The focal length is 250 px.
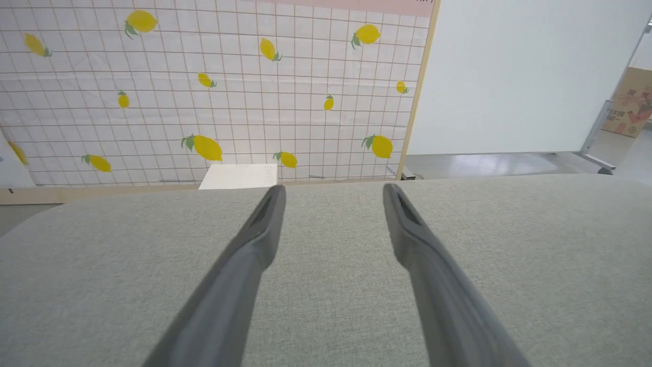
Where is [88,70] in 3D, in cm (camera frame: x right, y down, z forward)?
(-63.3, -28.2, 63.6)

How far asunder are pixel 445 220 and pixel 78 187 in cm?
110.8

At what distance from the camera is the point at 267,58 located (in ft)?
2.276

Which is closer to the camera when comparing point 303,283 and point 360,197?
point 303,283

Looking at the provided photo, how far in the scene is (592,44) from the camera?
100.4cm

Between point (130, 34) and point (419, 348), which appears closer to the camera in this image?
point (419, 348)

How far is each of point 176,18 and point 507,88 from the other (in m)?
1.242

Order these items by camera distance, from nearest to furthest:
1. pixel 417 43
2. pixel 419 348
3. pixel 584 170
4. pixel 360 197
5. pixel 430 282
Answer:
pixel 430 282, pixel 419 348, pixel 360 197, pixel 417 43, pixel 584 170

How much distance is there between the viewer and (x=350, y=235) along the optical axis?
0.270 meters

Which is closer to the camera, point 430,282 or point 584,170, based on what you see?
point 430,282

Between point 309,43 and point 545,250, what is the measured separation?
0.684 metres

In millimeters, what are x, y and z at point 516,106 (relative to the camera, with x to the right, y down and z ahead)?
(868, -313, 1103)

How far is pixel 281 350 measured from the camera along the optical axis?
0.558 ft

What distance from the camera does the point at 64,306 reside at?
19.0 centimetres

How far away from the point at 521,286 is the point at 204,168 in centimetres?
87.0

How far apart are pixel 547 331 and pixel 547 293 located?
0.138 ft

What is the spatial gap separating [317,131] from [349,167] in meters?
0.190

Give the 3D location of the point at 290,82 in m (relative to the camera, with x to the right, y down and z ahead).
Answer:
(-0.102, -0.276, 0.737)

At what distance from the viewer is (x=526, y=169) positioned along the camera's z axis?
1296 mm

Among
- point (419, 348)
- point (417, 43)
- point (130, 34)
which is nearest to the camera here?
point (419, 348)

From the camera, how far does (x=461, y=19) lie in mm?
881

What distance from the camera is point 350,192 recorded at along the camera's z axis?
0.357 m

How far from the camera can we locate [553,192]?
385 mm
